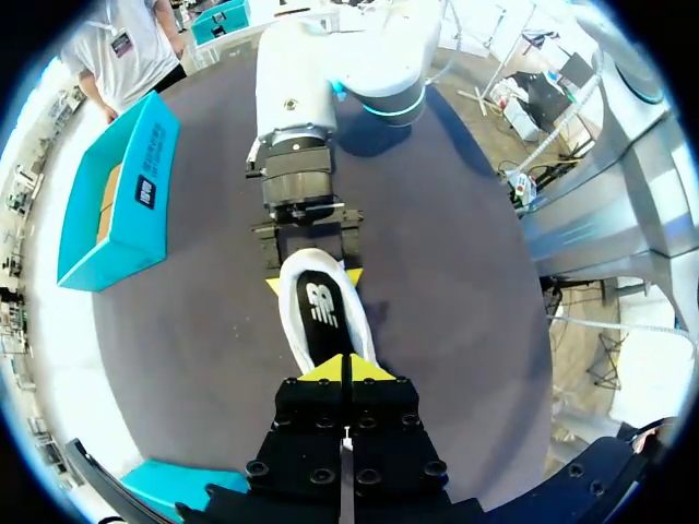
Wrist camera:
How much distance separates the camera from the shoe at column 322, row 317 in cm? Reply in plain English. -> 28.2 centimetres.
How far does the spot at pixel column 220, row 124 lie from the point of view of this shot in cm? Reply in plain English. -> It's 37.4 centimetres away.
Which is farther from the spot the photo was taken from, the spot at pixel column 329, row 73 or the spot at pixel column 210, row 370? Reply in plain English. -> The spot at pixel column 210, row 370 is more distant.
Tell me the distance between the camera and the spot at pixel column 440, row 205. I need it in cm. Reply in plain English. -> Maybe 35.1 centimetres.
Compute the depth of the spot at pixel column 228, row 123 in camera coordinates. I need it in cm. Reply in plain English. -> Roughly 37.4 centimetres.
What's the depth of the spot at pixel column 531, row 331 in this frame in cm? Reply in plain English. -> 31.8 centimetres or so.
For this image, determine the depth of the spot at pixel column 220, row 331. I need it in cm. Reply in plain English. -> It's about 30.5 centimetres away.
